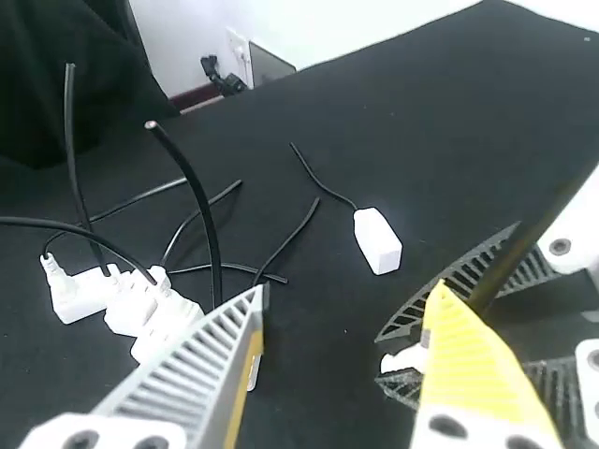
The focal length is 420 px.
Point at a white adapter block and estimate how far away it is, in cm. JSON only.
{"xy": [379, 243], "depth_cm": 30.7}
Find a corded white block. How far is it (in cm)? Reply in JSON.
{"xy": [80, 295], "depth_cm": 31.0}
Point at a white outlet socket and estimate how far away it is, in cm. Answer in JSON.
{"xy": [238, 42], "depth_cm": 168.4}
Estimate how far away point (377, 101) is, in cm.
43.8
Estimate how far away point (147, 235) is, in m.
0.35
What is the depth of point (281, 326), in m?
0.29
